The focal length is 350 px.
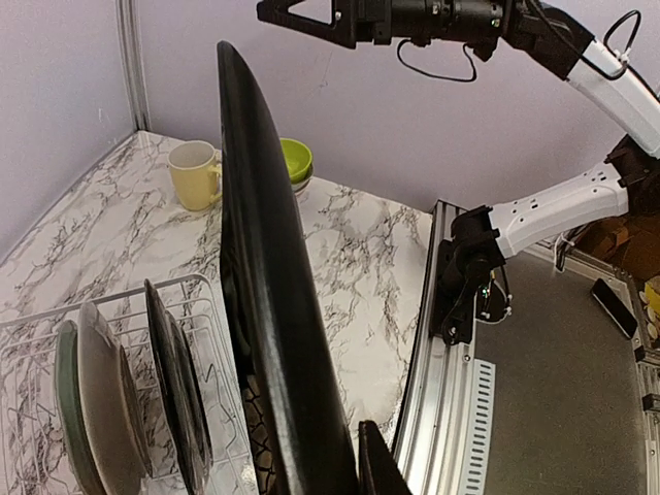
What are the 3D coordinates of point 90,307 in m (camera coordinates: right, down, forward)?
(-0.207, 0.045, 0.240)

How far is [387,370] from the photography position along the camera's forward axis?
17.66 inches

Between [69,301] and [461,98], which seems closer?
[69,301]

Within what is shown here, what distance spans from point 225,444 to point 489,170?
2.041ft

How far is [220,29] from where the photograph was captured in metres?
0.532

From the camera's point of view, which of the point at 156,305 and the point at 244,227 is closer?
the point at 244,227

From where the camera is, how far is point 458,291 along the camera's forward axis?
50.6 centimetres

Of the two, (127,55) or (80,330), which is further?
(127,55)

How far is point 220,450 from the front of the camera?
346mm

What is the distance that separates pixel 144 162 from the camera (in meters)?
0.637

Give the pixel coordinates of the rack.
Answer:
(222, 340)

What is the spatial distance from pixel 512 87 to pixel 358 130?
0.960ft

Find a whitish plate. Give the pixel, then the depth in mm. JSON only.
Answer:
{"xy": [103, 411], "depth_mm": 185}

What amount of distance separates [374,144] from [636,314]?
71.6 centimetres

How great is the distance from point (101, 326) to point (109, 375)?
49 millimetres

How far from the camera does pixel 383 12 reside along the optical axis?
8.41 inches

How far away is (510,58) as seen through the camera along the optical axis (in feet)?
1.452

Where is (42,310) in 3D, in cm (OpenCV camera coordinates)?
(-45.0, 8.6, 39.8)

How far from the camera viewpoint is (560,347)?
0.510 m
